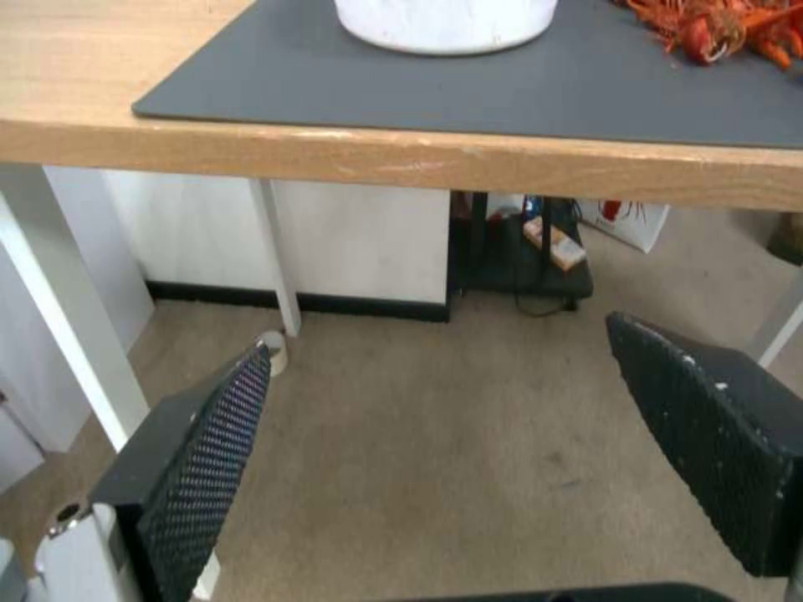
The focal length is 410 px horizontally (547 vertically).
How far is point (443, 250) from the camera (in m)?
1.078
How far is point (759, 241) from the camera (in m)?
1.425
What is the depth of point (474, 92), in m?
0.282
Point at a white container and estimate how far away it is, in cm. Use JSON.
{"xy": [408, 26], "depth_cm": 32.1}
